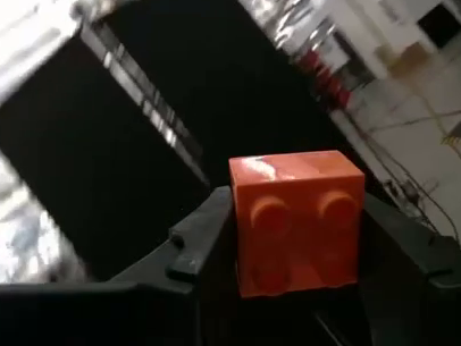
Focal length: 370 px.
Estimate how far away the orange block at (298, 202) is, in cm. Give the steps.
Actual size ≈ 3.6 cm
Edges: (295, 154), (306, 289)
Size in pixels = √((306 − 295)² + (289 − 154)²) = 135 px
Distance from the camera = focal length × actual size / size in pixels = 370 × 3.6 / 135 = 9.9 cm
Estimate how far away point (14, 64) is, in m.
3.171
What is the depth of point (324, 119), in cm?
139.7
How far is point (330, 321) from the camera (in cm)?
131.5
